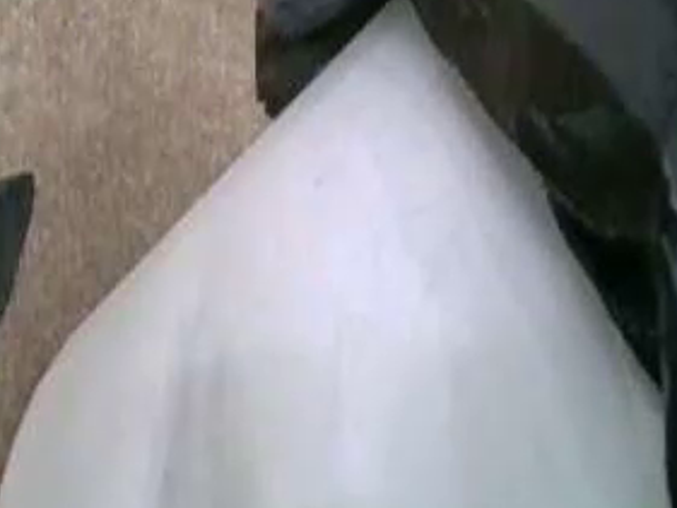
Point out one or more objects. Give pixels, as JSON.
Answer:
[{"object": "cream-white bin", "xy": [338, 461]}]

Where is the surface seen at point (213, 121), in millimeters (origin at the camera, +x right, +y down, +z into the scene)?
(-70, -55, 423)

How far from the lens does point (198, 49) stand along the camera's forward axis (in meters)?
0.426

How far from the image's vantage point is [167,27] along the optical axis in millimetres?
414

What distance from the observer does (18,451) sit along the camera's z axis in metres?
0.277

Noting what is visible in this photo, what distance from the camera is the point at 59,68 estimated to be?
35.9cm

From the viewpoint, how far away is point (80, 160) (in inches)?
13.96

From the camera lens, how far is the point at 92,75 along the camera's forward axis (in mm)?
372

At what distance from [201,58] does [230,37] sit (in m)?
0.026

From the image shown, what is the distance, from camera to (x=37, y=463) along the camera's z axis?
258 millimetres

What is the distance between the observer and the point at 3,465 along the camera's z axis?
0.949ft

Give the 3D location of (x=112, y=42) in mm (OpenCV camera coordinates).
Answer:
(-117, -82, 385)
